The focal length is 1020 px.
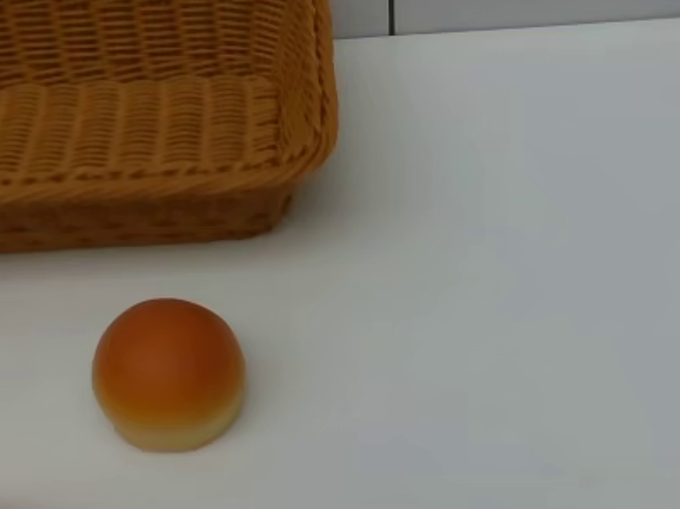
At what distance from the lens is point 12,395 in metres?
0.477

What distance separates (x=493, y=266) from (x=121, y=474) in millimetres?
210

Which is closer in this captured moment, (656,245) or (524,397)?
(524,397)

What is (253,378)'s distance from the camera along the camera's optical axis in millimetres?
477

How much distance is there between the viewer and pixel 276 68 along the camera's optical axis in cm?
62.4

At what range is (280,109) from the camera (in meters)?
0.614

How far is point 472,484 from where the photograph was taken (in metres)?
0.427

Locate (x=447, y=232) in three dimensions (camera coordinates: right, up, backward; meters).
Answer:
(0.057, 0.012, -0.541)

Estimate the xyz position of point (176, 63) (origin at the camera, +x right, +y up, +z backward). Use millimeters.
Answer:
(-99, 115, -635)

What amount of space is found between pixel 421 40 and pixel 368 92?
0.066m

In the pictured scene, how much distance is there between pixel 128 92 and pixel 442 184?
0.203 m

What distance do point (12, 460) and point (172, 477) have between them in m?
0.073

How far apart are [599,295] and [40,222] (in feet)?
0.912

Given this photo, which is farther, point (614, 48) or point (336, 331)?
point (614, 48)

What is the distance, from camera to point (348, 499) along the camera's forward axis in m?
0.425

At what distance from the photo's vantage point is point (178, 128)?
0.603m

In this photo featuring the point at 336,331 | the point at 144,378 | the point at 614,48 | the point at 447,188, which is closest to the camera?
the point at 144,378

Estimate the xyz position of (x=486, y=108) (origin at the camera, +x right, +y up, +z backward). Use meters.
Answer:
(0.087, 0.087, -0.618)

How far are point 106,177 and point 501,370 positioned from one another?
0.203 meters

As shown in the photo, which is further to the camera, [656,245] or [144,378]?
[656,245]

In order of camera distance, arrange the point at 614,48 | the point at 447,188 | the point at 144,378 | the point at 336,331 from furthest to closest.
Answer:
the point at 614,48, the point at 447,188, the point at 336,331, the point at 144,378

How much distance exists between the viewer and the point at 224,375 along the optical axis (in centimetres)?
43.5

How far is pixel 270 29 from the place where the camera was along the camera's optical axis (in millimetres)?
619
